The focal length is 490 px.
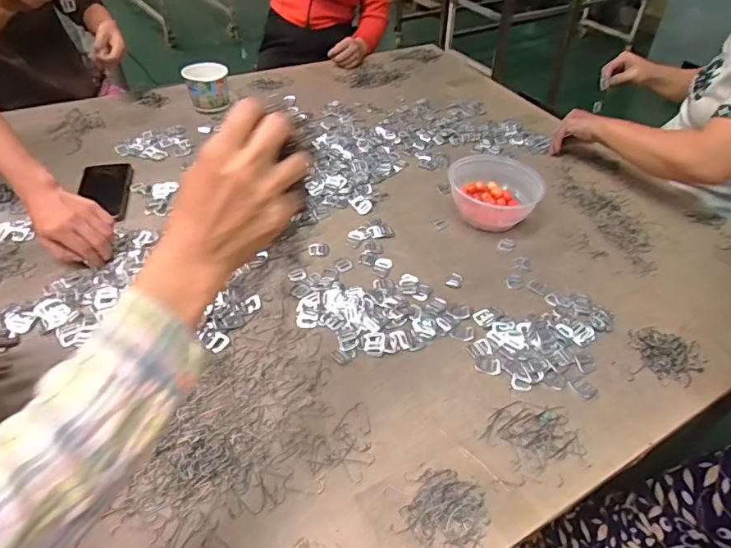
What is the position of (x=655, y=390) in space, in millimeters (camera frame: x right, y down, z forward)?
(378, 152, 612)

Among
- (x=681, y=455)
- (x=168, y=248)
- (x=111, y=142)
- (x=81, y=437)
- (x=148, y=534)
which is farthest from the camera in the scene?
(x=111, y=142)

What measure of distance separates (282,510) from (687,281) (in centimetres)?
68.9

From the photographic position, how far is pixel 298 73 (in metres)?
1.324

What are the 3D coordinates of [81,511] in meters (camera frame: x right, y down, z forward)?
(-0.156, 0.131, 0.285)

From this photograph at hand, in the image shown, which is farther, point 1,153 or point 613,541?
point 613,541

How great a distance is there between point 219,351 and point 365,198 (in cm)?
39.2

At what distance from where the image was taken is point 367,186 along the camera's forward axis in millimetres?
931

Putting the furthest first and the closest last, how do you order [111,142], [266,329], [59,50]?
[59,50]
[111,142]
[266,329]

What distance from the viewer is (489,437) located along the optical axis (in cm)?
56.2

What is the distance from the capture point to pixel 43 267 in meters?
0.777

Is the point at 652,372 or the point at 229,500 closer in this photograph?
the point at 229,500

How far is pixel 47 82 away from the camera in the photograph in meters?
1.304

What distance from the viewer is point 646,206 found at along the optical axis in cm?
90.7

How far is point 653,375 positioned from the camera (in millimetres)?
626

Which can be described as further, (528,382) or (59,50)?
(59,50)

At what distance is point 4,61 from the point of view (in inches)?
48.01

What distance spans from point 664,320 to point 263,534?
24.74 inches

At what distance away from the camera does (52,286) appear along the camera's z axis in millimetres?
743

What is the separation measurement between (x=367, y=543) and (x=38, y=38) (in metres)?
1.403

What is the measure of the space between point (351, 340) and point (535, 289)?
11.68 inches

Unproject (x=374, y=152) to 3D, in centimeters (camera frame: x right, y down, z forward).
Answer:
(2.1, -25.0, 101.2)

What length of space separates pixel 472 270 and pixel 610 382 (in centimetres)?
25.5
